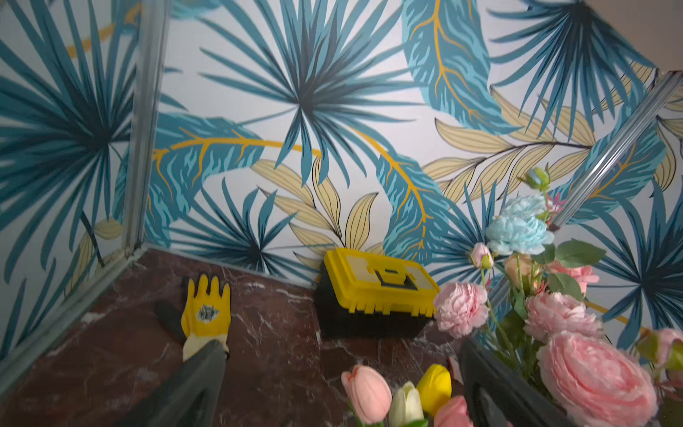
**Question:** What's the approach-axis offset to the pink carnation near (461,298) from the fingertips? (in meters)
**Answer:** 0.166 m

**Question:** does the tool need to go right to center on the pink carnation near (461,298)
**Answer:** yes

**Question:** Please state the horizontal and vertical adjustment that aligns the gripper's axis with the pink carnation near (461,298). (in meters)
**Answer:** right by 0.155 m, down by 0.144 m

